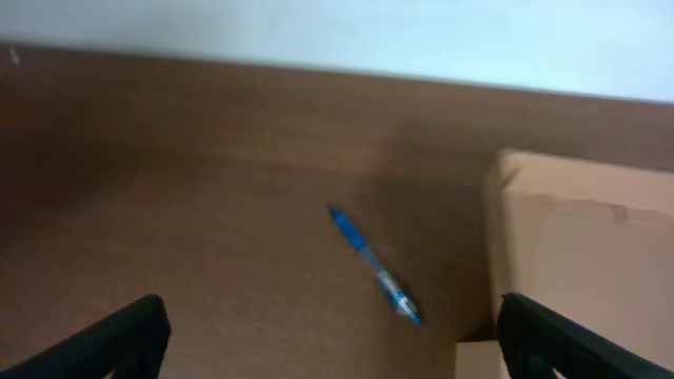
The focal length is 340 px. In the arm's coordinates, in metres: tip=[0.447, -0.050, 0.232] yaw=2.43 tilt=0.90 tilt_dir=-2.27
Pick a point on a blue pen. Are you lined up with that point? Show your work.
Blue pen: at (396, 296)
Going straight down, the gripper lands at: (341, 339)
Gap right in the image ≈ 0.052 m
Gap up in the image ≈ 0.039 m
Image right, in the arm's axes = (cos(yaw), sin(yaw)) = (cos(2.43), sin(2.43)) = (-0.757, 0.653)
Image up, in the arm's axes = (-sin(yaw), cos(yaw)) = (-0.653, -0.757)
Move = gap right * image right + gap up * image up = 0.052 * (-0.757, 0.653) + 0.039 * (-0.653, -0.757) = (-0.065, 0.004) m
Target = tip + move = (0.447, -0.050) + (-0.065, 0.004) = (0.382, -0.046) m
Distance to move = sqrt((-0.065)^2 + 0.004^2) = 0.065 m
Lined up (within 0.02 m)? 0.065 >= 0.02, so no
